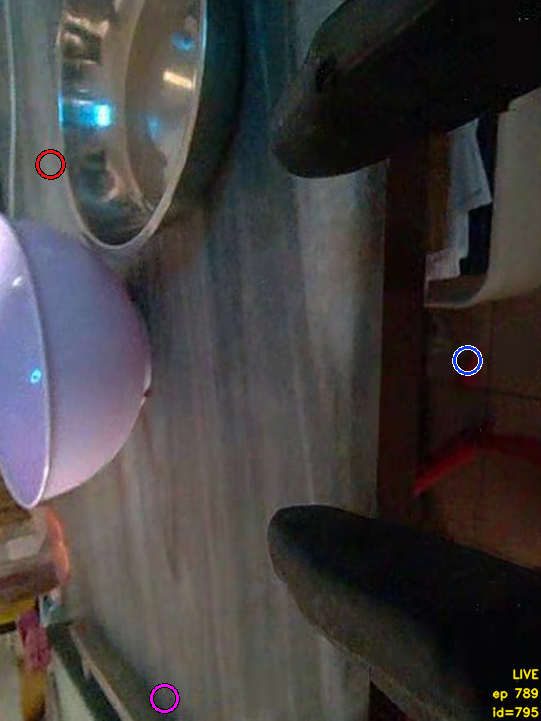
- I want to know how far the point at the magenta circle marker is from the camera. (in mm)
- 303 mm
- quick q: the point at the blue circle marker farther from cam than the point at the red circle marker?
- Yep
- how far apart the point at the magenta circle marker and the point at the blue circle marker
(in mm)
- 736 mm
